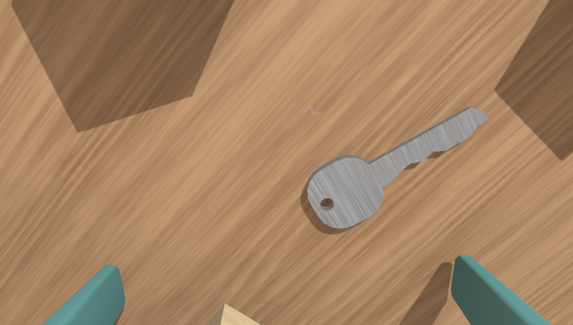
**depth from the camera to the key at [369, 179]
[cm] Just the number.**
9.6

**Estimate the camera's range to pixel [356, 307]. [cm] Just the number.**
11.3

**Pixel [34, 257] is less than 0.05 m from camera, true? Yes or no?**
No

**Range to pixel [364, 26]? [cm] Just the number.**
8.6

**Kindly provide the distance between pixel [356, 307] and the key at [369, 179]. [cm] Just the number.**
4.7

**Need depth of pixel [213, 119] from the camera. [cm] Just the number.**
9.2

